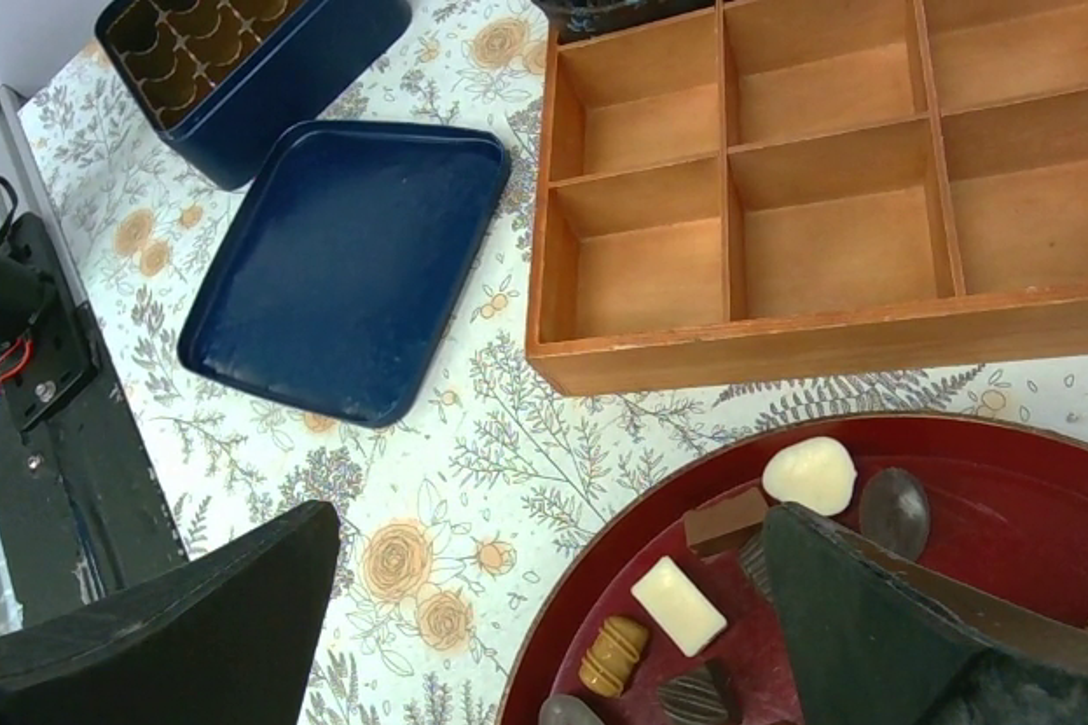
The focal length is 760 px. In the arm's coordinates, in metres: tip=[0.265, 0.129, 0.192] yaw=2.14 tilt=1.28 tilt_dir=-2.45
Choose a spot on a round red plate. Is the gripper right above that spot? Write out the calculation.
Round red plate: pixel (1062, 524)
Spot straight below the gripper: (708, 622)
Error right in the picture ≈ 0.130 m
Error up in the picture ≈ 0.030 m
Picture right, in the arm's axes = (cos(yaw), sin(yaw)) = (cos(2.14), sin(2.14)) = (-0.539, 0.842)
Picture up, in the arm's axes = (-sin(yaw), cos(yaw)) = (-0.842, -0.539)
Move = error right × picture right + error up × picture up = 0.130 × (-0.539, 0.842) + 0.030 × (-0.842, -0.539) = (-0.095, 0.093) m
New position = tip + move = (0.265, 0.129) + (-0.095, 0.093) = (0.170, 0.222) m
Length of the move = √((-0.095)² + 0.093²) = 0.133 m
Lined up (within 0.02 m)? 0.133 ≥ 0.02, so no
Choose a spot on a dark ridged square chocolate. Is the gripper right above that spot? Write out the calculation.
Dark ridged square chocolate: pixel (697, 699)
Spot straight below the gripper: (708, 622)
Error right in the picture ≈ -0.006 m
Error up in the picture ≈ -0.028 m
Picture right, in the arm's axes = (cos(yaw), sin(yaw)) = (cos(2.14), sin(2.14)) = (-0.539, 0.842)
Picture up, in the arm's axes = (-sin(yaw), cos(yaw)) = (-0.842, -0.539)
Move = error right × picture right + error up × picture up = -0.006 × (-0.539, 0.842) + (-0.028) × (-0.842, -0.539) = (0.027, 0.010) m
New position = tip + move = (0.265, 0.129) + (0.027, 0.010) = (0.292, 0.139) m
Length of the move = √(0.027² + 0.010²) = 0.029 m
Lined up (within 0.02 m)? 0.029 ≥ 0.02, so no
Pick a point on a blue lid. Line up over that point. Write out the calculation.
Blue lid: pixel (337, 271)
Spot straight below the gripper: (708, 622)
Error right in the picture ≈ -0.210 m
Error up in the picture ≈ 0.219 m
Picture right, in the arm's axes = (cos(yaw), sin(yaw)) = (cos(2.14), sin(2.14)) = (-0.539, 0.842)
Picture up, in the arm's axes = (-sin(yaw), cos(yaw)) = (-0.842, -0.539)
Move = error right × picture right + error up × picture up = -0.210 × (-0.539, 0.842) + 0.219 × (-0.842, -0.539) = (-0.071, -0.295) m
New position = tip + move = (0.265, 0.129) + (-0.071, -0.295) = (0.194, -0.166) m
Length of the move = √((-0.071)² + (-0.295)²) = 0.303 m
Lined up before moving (within 0.02 m)? 0.303 ≥ 0.02, so no
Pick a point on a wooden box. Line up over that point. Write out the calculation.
Wooden box: pixel (868, 184)
Spot straight below the gripper: (708, 622)
Error right in the picture ≈ 0.086 m
Error up in the picture ≈ 0.190 m
Picture right, in the arm's axes = (cos(yaw), sin(yaw)) = (cos(2.14), sin(2.14)) = (-0.539, 0.842)
Picture up, in the arm's axes = (-sin(yaw), cos(yaw)) = (-0.842, -0.539)
Move = error right × picture right + error up × picture up = 0.086 × (-0.539, 0.842) + 0.190 × (-0.842, -0.539) = (-0.206, -0.030) m
New position = tip + move = (0.265, 0.129) + (-0.206, -0.030) = (0.059, 0.099) m
Length of the move = √((-0.206)² + (-0.030)²) = 0.208 m
Lined up before moving (within 0.02 m)? 0.208 ≥ 0.02, so no
